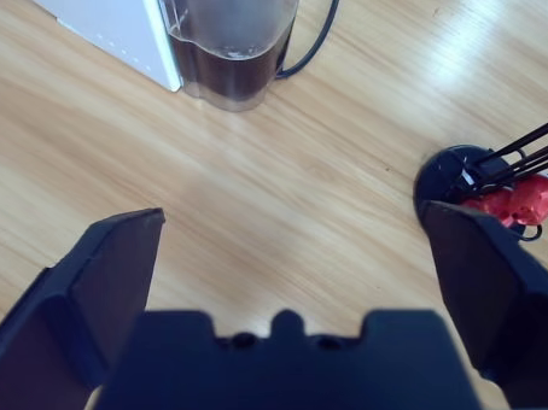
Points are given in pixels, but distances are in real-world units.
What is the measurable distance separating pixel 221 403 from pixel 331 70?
0.350 meters

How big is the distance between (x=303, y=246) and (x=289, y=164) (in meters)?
0.076

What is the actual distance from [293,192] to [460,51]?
23.9 cm

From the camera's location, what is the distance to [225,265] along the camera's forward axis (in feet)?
0.979

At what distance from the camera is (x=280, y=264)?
0.997ft

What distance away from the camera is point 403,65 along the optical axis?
0.365 m

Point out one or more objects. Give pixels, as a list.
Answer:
- black cable [333, 6]

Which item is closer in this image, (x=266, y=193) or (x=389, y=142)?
(x=266, y=193)

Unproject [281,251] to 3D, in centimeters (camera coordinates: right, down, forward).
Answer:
(0.7, 4.0, 30.7)

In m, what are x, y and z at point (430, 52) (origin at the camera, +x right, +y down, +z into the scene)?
(0.161, -0.157, 0.373)

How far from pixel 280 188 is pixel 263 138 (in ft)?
0.162

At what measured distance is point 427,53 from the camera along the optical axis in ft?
1.222

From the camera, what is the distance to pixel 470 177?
1.080 ft

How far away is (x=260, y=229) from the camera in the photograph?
30.9 centimetres

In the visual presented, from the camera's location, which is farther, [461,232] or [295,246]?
[295,246]

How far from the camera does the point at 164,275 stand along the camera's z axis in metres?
0.291

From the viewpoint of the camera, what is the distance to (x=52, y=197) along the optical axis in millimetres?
296

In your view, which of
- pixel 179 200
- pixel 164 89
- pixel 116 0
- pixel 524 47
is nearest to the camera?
pixel 116 0
